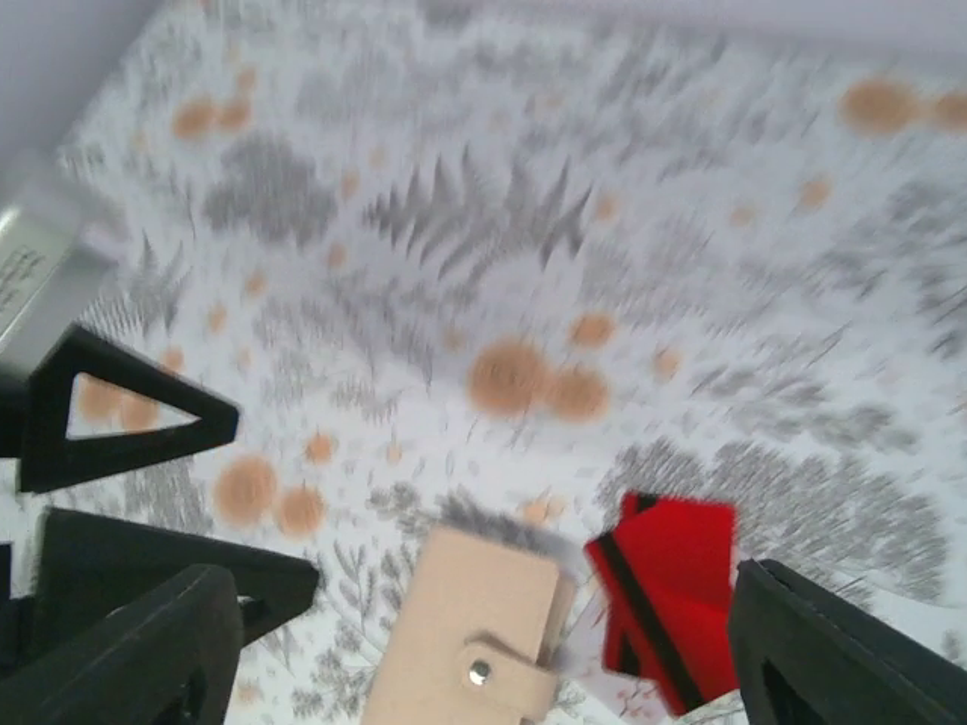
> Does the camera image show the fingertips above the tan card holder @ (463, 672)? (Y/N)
Y.
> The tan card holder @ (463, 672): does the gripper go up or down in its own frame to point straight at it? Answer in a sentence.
In the gripper's frame, the vertical direction toward the tan card holder @ (463, 672) is down.
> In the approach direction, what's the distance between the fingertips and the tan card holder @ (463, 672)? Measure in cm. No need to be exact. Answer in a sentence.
The gripper's remaining advance to be level with the tan card holder @ (463, 672) is 14 centimetres.
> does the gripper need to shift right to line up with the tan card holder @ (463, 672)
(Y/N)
N.
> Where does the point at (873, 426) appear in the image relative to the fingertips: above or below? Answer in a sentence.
The point at (873, 426) appears above the fingertips in the image.
